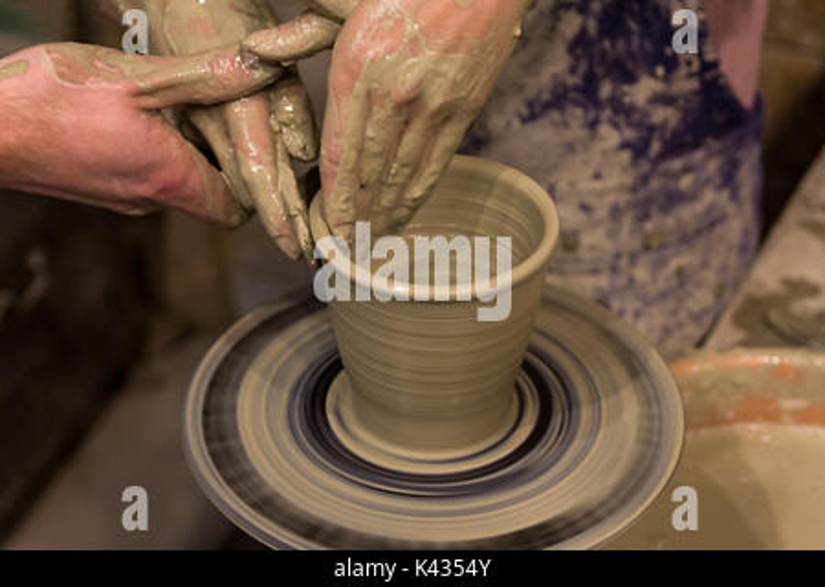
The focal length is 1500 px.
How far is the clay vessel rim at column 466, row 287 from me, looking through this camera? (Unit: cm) 78.4 centimetres
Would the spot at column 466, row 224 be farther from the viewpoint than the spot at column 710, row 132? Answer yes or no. no
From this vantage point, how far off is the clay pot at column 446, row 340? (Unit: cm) 80.9 centimetres
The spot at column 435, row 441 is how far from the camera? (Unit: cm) 86.6 centimetres
